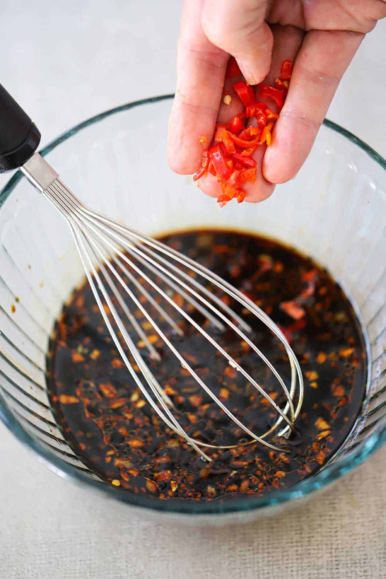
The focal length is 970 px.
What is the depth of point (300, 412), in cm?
41.2
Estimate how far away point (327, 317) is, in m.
0.44
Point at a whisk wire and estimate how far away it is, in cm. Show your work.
Position in the image: (192, 290)
Edges: (48, 186), (286, 431)
Span in the image = √((286 - 48)² + (431 - 186)²) = 342 px
True span ≈ 14.0 cm
Distance from the camera = focal length · true span / span in the image = 970 · 14.0 / 342 = 39.7 cm
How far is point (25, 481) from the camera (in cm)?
41.7
